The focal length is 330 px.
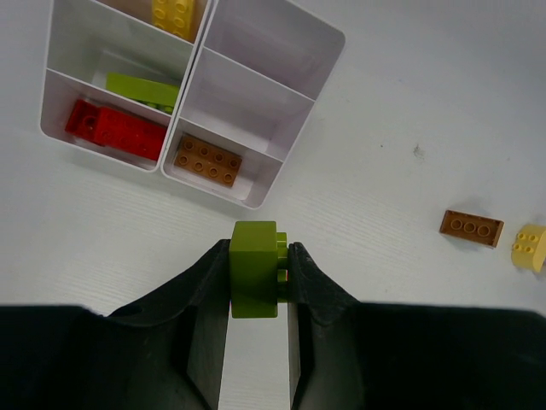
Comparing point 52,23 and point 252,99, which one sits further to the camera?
point 252,99

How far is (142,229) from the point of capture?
34.5 centimetres

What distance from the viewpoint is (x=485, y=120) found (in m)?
0.427

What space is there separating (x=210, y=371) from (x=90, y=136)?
27.5 centimetres

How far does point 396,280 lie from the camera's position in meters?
0.418

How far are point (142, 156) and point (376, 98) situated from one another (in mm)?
271

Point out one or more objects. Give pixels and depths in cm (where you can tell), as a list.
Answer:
- yellow brick (175, 13)
- loose brown brick (470, 228): 40.0 cm
- lime green lego (254, 272): 13.0 cm

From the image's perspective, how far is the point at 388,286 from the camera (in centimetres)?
41.6

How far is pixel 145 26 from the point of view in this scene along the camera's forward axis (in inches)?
8.94

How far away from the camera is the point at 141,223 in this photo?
0.345 m

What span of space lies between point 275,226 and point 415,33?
0.368m

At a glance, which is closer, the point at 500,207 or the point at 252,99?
the point at 252,99

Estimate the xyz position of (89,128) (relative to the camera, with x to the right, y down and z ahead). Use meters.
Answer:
(-0.165, -0.075, 0.303)

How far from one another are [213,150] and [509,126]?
39.0 centimetres

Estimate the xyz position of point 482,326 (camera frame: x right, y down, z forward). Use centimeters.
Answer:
(2.1, 1.1, 3.3)

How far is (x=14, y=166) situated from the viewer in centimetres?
31.4

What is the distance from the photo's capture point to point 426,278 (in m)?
0.428

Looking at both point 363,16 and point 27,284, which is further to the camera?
point 363,16
